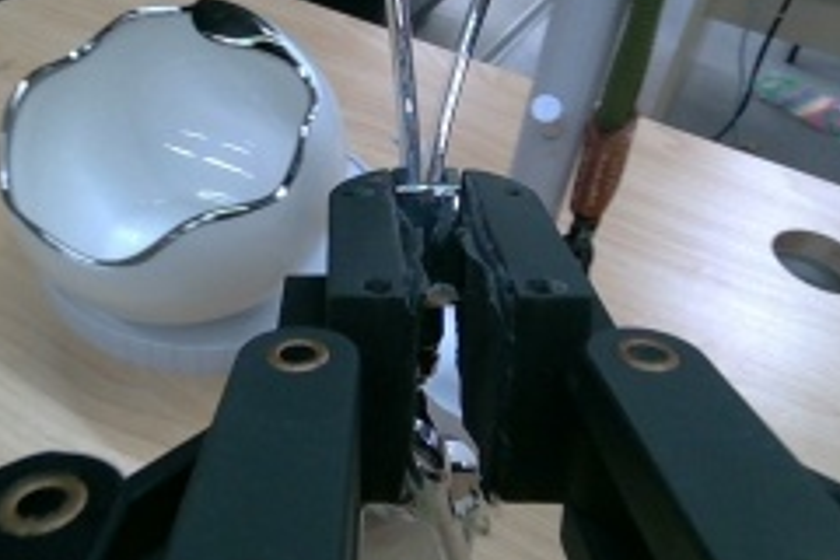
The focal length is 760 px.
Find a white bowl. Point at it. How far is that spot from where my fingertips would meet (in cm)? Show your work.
Where the fingertips would meet: at (426, 239), depth ≈ 11.2 cm
White bowl: at (169, 152), depth ≈ 34.3 cm
Ahead = object depth - fingertip depth = 34.3 - 11.2 = 23.1 cm
Right of the fingertips ≈ -9.7 cm
Down from the fingertips ≈ -2.6 cm
Distance = √(ahead² + right² + down²) = √(23.1² + (-9.7)² + (-2.6)²) = 25.2 cm
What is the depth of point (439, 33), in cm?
203.6
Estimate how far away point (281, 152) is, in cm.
32.8
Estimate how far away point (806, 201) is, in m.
0.44
